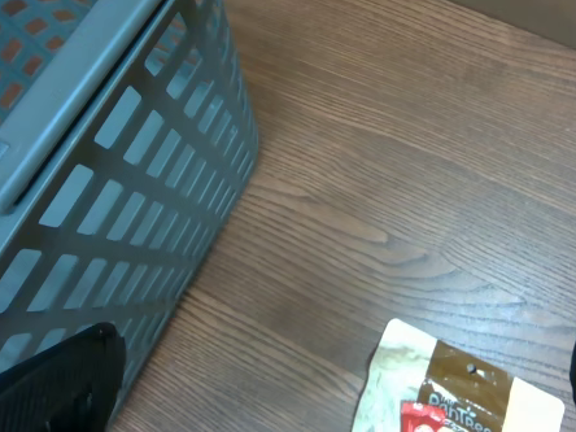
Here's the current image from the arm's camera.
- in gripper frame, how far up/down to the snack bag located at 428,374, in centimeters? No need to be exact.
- down: 21 cm
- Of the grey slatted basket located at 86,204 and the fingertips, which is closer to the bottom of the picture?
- the fingertips
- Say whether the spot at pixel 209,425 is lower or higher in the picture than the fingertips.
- lower
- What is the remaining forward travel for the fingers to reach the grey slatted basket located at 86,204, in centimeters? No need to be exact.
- 9 cm
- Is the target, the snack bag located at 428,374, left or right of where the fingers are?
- right
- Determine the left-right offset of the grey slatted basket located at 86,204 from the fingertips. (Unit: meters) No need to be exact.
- left: 0.11 m
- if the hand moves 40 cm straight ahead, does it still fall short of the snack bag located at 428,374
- nope
